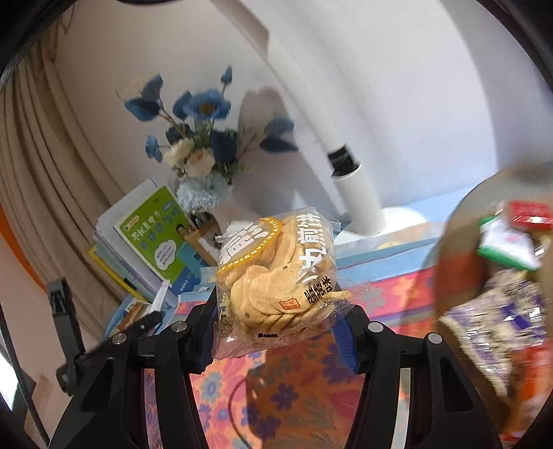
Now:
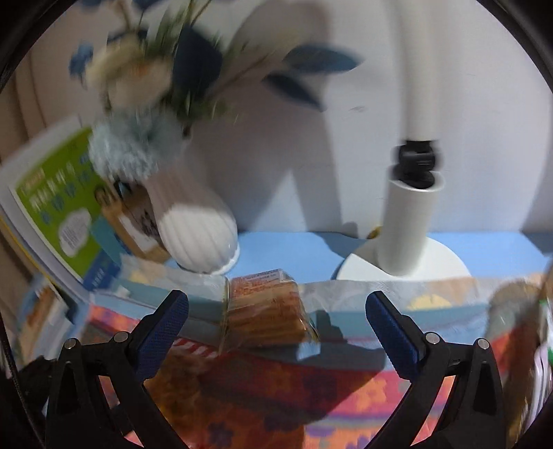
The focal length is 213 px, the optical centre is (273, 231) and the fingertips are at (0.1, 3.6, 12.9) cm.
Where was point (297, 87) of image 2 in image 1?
[280, 142]
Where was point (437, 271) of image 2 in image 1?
[399, 226]
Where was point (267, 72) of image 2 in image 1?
[259, 140]
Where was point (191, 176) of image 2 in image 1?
[238, 205]
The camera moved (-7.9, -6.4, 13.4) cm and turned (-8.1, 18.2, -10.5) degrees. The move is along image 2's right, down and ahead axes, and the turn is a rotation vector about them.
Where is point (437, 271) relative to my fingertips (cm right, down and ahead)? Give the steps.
In image 1: (399, 226)
Lens distortion: too large to triangulate
Depth by eye ≈ 16.6 cm
Right of the camera ≈ 16.6 cm
Down from the camera ≈ 4.1 cm
From the fingertips = (right, down, depth) − fingertips = (16.6, 4.1, 16.6) − (0.1, 3.6, 12.9) = (16.5, 0.5, 3.7) cm
If I closed now, would that point be between the fingertips? no
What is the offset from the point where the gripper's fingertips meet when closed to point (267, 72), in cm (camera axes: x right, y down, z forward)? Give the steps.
In image 1: (259, 140)
Lens distortion: large, but it mostly cancels out here
Corrected for the turn = (259, 140) rotated by (8.1, -18.2, 10.5) degrees = (207, 86)
Disparity in x = 207 − 267 = -60 px
Pixels from centre = 207 − 273 = -66 px
Depth = (focal length × move right − pixels from centre × move ahead) ÷ disparity = (213 × (-7.9) − (-66) × 13.4) ÷ (-60) = (-1682.7 − (-884.4)) ÷ (-60) = -798.3 ÷ (-60) = 13.3 cm
Right of the camera ≈ -0.5 cm
Down from the camera ≈ -12.6 cm
From the fingertips = (right, down, depth) − fingertips = (-0.5, -12.6, 13.3) − (0.1, 3.6, 12.9) = (-0.6, -16.2, 0.4) cm
If I closed now, would that point be between the fingertips? no
